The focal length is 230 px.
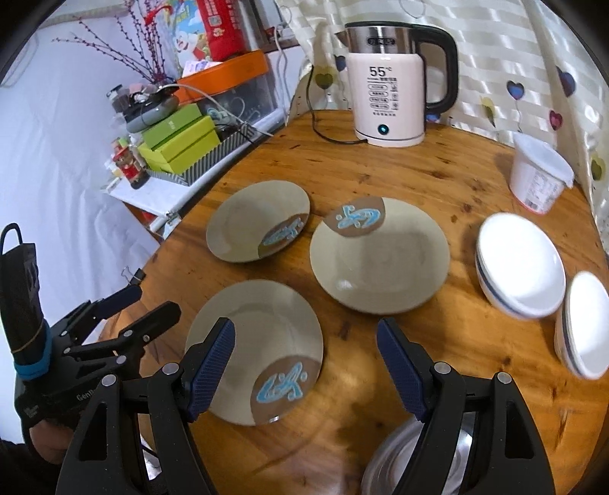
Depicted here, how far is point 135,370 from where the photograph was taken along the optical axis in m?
0.09

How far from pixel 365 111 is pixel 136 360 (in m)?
0.45

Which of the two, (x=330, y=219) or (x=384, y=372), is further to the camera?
(x=330, y=219)

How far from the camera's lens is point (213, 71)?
15.77 inches

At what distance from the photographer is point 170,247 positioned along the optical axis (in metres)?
0.34

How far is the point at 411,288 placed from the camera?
206mm

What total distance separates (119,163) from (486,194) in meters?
0.86

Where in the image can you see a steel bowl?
(394, 460)

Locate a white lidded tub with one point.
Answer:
(537, 175)

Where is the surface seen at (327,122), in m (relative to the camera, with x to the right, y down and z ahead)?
(0.054, -0.319, 0.483)

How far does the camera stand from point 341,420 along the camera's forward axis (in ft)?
0.54

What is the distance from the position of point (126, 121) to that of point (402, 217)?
2.100 ft

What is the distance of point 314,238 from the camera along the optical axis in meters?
0.26

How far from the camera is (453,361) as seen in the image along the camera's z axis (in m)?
0.17

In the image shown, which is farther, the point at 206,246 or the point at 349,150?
the point at 349,150

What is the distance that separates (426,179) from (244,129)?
43.4 centimetres

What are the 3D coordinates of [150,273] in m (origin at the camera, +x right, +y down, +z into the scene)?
(-0.251, 0.026, 0.322)

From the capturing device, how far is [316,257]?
0.799 feet

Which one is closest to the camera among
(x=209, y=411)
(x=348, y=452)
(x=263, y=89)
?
(x=348, y=452)
